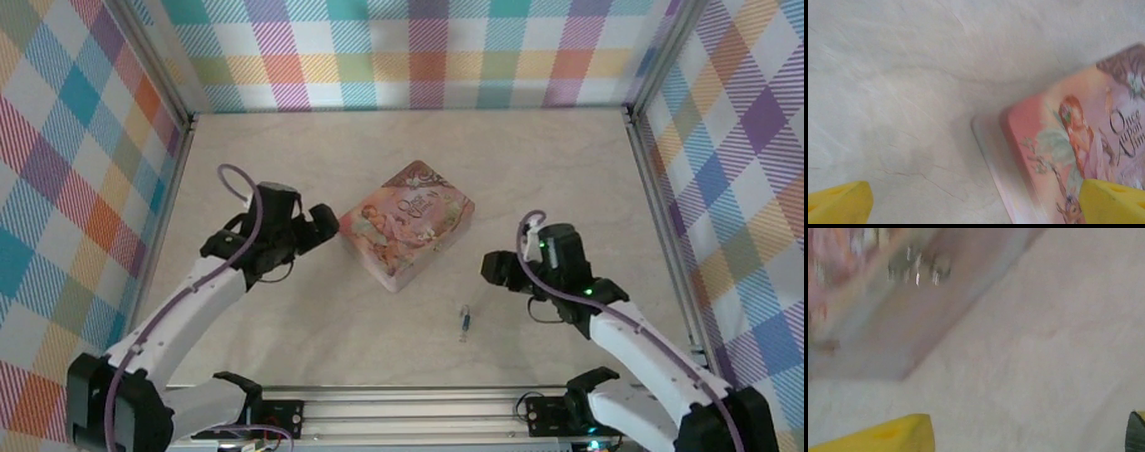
Q: How far away from the viewer does the small metal clasp at <918, 267> sit?
A: 194 mm
Q: Sideways and up-down adjustment to point the claw at the small metal clasp at <918, 267>?
A: 60 mm left, 1 mm up
